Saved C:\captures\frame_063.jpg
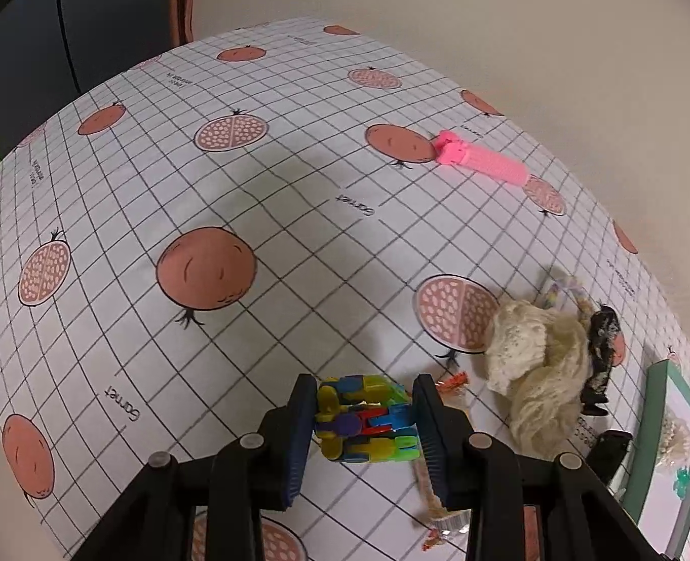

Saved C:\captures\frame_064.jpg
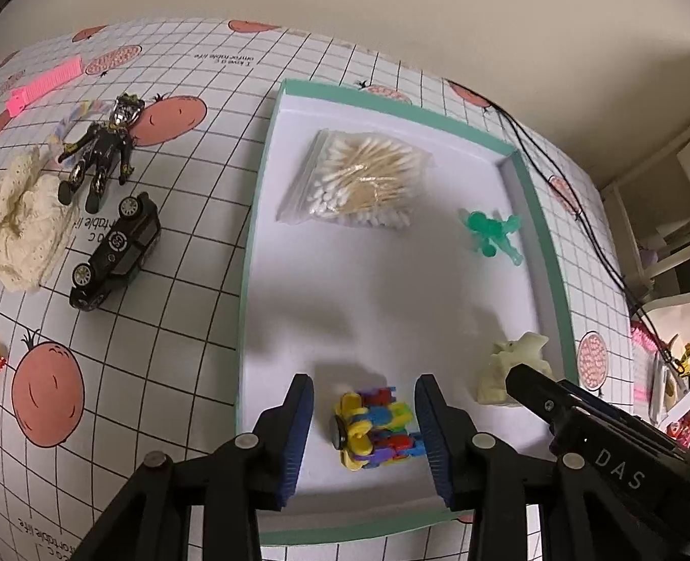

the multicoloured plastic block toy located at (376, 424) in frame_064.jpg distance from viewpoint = 13 centimetres.
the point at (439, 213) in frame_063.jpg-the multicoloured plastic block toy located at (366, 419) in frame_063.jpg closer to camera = The multicoloured plastic block toy located at (366, 419) in frame_063.jpg.
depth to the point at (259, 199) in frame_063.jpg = 23 centimetres.
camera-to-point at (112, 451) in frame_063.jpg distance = 13 centimetres.
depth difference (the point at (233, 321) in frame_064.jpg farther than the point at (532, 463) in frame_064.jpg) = 10 centimetres.
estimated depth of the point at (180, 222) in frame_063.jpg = 21 centimetres.
